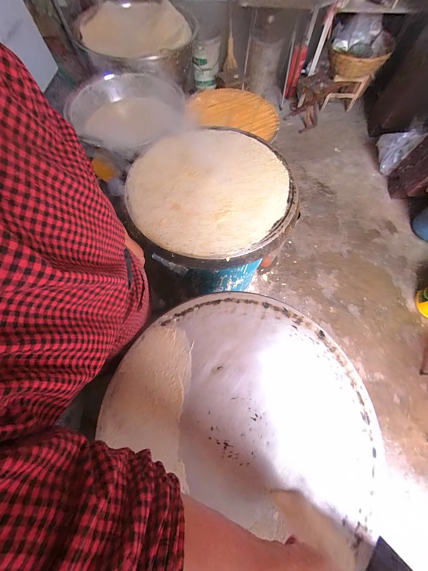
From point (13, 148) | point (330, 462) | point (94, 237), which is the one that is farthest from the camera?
point (330, 462)

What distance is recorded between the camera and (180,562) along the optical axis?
0.574 feet

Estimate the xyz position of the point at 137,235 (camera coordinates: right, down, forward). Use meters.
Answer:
(-0.261, -0.170, 0.657)

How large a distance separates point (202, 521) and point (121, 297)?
0.980 ft

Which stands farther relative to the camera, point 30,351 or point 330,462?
point 330,462

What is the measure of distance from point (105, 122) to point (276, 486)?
1696mm

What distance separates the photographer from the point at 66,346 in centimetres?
19.0

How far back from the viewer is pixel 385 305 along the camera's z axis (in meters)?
1.31

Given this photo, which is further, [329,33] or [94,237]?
[329,33]

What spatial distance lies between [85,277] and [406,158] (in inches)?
87.01

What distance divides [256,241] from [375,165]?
73.97 inches

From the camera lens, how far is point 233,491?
0.39 metres

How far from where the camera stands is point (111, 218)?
0.28 m

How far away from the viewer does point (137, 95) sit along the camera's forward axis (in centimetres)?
105.3

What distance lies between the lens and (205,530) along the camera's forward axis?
230 millimetres

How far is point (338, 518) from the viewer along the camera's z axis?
38.9cm

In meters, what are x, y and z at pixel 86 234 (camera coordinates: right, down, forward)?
(-0.153, -0.061, 0.232)

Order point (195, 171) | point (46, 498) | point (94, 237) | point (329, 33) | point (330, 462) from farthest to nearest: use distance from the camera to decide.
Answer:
1. point (329, 33)
2. point (195, 171)
3. point (330, 462)
4. point (94, 237)
5. point (46, 498)

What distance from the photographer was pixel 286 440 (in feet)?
1.40

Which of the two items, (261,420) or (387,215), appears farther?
(387,215)

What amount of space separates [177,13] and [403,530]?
2981 mm

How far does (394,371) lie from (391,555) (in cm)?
107.7

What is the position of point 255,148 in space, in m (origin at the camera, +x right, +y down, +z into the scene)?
(0.164, -0.544, 0.765)
